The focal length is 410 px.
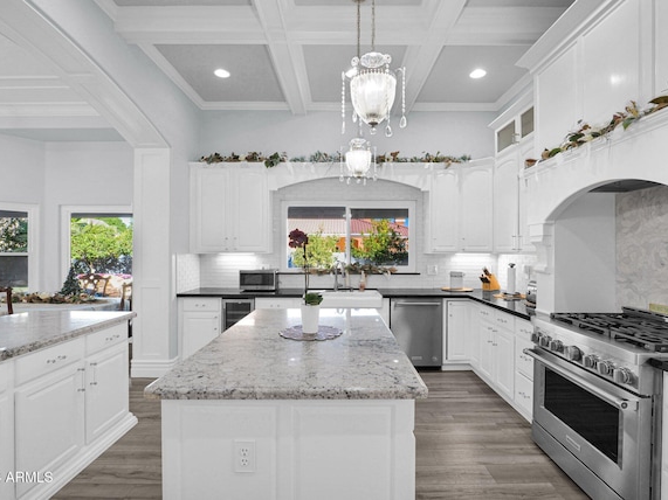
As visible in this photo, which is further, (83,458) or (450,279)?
(450,279)

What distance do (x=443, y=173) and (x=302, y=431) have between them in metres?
4.19

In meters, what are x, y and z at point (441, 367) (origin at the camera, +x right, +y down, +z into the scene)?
(1.27, 1.38, 4.79)

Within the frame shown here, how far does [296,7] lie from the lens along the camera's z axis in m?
3.35

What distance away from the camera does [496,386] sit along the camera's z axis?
3.98 meters

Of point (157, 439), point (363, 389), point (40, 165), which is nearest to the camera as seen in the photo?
point (363, 389)

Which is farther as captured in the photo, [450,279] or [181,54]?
[450,279]

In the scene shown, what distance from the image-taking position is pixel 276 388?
1.47 m

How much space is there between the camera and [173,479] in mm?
1521

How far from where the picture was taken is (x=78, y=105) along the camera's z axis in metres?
5.76

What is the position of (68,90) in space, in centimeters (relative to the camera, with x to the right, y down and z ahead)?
(-340, -205, 534)

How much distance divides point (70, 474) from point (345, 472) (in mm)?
2006

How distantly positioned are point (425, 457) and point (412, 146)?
3.85m

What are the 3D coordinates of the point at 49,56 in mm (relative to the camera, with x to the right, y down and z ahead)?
(-2077, -1417, 3052)

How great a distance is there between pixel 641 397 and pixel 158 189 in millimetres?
4558

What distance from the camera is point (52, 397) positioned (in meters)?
2.37

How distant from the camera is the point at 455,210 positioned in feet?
16.7

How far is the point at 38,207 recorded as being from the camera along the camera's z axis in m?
6.80

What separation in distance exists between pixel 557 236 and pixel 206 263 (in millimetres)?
4229

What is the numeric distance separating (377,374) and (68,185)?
714cm

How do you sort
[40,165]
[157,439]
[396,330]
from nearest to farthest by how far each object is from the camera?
[157,439] → [396,330] → [40,165]

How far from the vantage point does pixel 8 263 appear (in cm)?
655

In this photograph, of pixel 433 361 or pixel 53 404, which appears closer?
pixel 53 404
